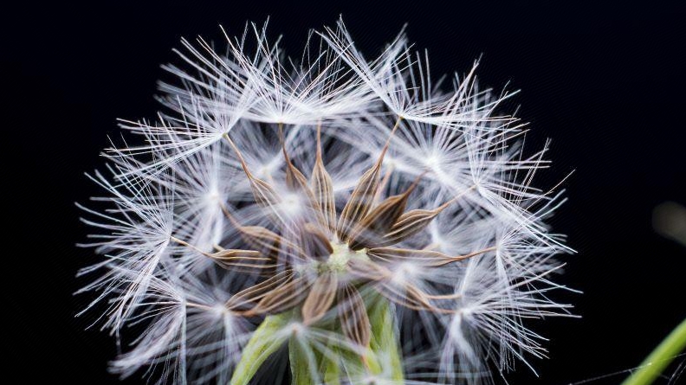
Query: How far is the dandelion seed at pixel (324, 242) from me, looking through this camera? Tell me briefly.
Result: I'd estimate 54 millimetres.
Query: Tell me how far into the scene point (502, 166) sits, measured from the camera. Tell me briefly.
Result: Depth: 59 millimetres.
Query: Estimate the distance from the camera to point (351, 236). Tell me briefly.
Result: Maybe 54 millimetres.
Query: How far away from the viewer does point (364, 278) sit? Tell me briefly.
Result: I'd say 53 millimetres.
Query: How much is the distance from point (502, 166) to the dandelion seed at pixel (324, 242)? Tell me briefly.
Result: Roughly 10 millimetres in a straight line.
Query: Given 30 millimetres, is point (482, 150) nearer the camera than that?
Result: no
